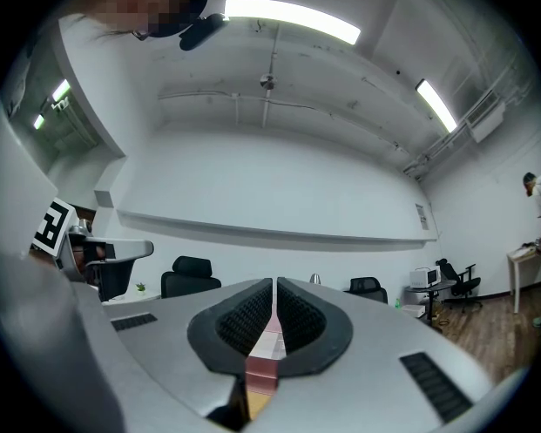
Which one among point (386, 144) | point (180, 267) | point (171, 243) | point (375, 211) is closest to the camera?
point (180, 267)

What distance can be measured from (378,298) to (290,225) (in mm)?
1248

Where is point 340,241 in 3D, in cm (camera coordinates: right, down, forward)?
(83.4, 30.6, 145.0)

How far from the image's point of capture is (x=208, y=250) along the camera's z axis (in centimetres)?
120.3

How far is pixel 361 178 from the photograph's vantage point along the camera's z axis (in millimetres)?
1754

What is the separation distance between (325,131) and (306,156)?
68.0cm

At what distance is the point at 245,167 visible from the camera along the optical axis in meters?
1.465

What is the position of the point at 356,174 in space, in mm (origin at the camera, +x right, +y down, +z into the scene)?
(1332, -645, 1757)

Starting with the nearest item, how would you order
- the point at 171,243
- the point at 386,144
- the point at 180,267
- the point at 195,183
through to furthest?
the point at 180,267 → the point at 171,243 → the point at 195,183 → the point at 386,144

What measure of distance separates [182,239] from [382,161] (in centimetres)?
363.1

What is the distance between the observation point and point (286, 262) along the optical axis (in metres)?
1.276

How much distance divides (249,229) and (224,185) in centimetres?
55.1

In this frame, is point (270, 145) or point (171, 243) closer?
point (171, 243)

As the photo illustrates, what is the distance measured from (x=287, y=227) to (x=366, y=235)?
3.330 ft

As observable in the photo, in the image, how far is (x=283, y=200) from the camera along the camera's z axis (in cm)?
138.0

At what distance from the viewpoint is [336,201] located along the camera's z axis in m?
1.492

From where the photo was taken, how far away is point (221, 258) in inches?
47.19

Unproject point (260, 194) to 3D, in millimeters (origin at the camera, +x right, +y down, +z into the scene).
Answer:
(-110, -229, 1364)

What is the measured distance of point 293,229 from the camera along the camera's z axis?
1275mm

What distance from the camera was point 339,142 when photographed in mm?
1952

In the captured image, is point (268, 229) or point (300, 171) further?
point (300, 171)

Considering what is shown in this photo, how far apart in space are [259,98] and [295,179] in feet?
3.912

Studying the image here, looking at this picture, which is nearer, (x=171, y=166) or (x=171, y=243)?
(x=171, y=243)
